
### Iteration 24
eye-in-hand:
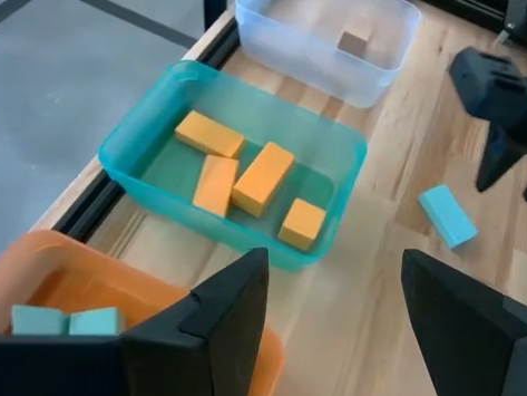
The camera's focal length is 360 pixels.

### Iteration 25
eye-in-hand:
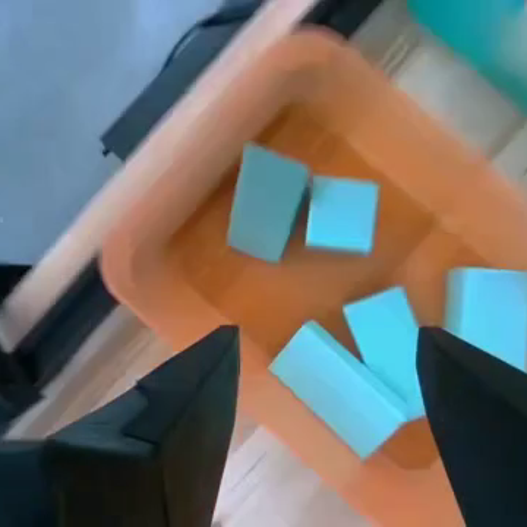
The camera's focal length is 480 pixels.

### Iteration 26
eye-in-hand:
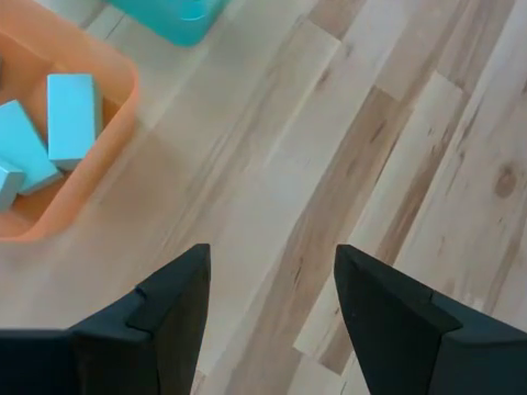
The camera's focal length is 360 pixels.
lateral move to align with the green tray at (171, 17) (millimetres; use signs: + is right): -65
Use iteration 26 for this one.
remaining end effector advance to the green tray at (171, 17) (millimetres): 188
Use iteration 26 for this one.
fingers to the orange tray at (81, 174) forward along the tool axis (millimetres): 101
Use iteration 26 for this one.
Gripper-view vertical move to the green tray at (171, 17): up
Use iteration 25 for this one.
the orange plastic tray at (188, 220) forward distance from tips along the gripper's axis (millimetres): 135
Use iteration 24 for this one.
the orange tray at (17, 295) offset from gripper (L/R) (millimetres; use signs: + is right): -209
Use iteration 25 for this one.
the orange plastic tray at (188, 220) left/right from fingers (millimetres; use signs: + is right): -63
